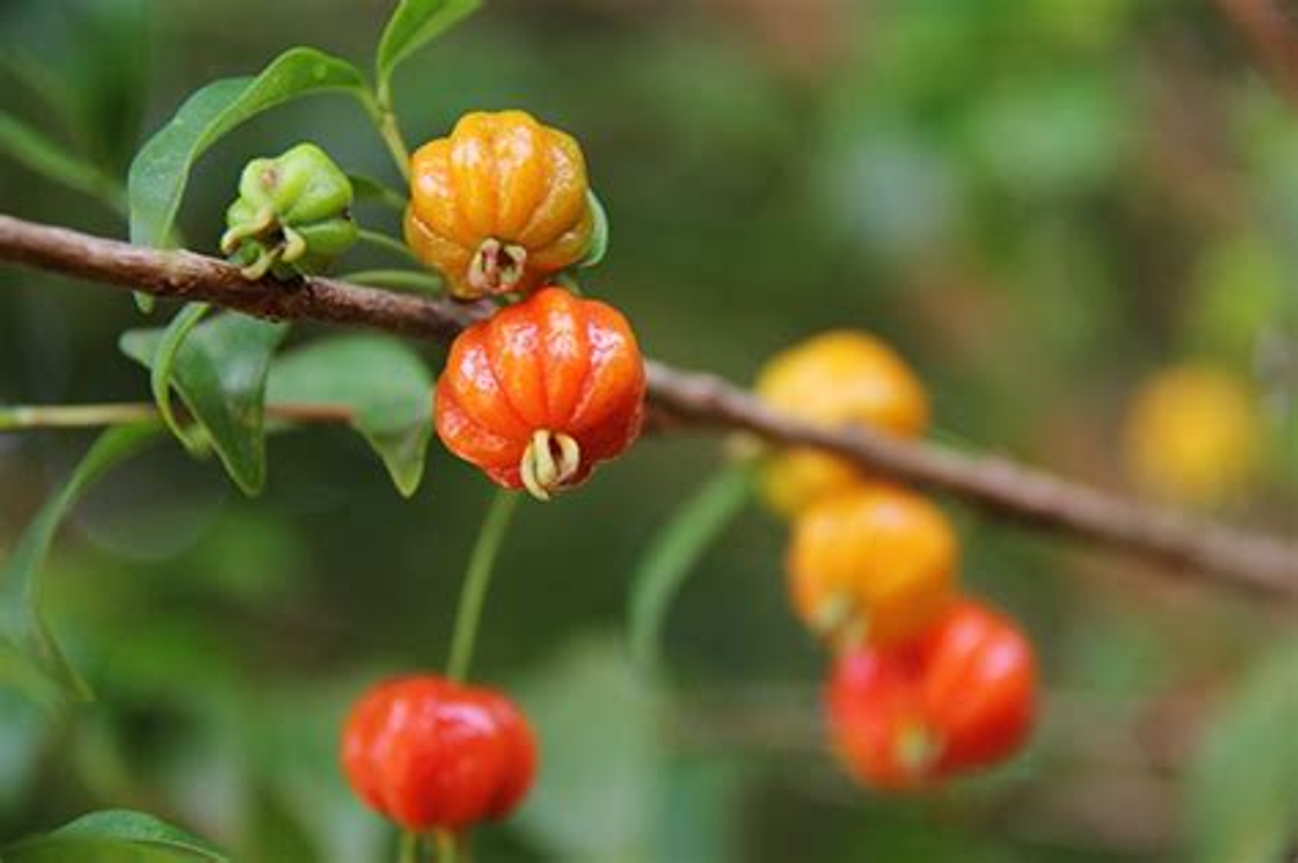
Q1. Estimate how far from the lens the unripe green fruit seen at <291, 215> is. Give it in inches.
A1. 13.5 inches, roughly.

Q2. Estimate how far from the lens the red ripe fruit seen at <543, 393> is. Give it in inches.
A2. 13.6 inches, roughly.

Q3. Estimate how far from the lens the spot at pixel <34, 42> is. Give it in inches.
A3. 18.3 inches, roughly.

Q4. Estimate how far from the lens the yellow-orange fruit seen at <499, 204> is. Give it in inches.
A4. 13.8 inches, roughly.

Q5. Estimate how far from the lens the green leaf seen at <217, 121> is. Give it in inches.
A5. 13.7 inches, roughly.

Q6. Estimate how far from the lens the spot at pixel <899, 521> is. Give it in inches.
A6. 18.9 inches, roughly.

